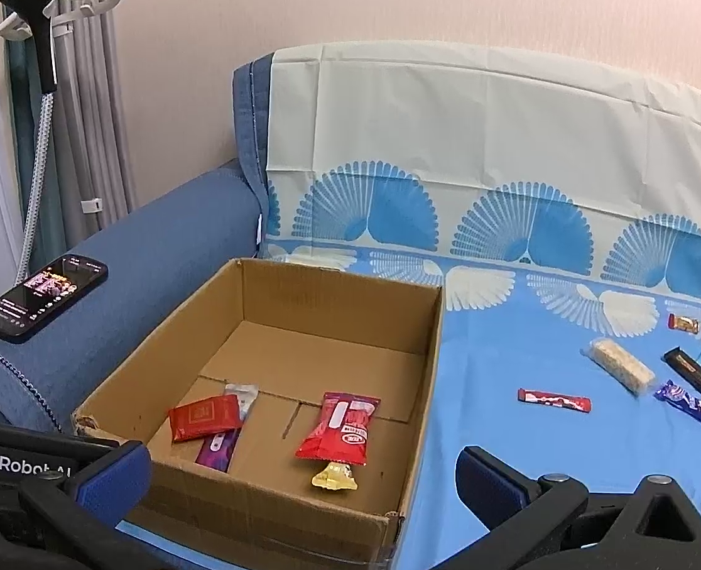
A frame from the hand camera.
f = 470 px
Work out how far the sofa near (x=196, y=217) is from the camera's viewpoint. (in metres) 0.712 m
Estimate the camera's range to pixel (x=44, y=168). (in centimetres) 77.0 cm
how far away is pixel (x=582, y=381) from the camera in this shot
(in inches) 23.6 in
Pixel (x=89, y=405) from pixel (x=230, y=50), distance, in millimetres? 904 mm
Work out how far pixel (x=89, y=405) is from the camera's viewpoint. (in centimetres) 35.4 cm
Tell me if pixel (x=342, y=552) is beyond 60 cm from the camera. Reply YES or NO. NO
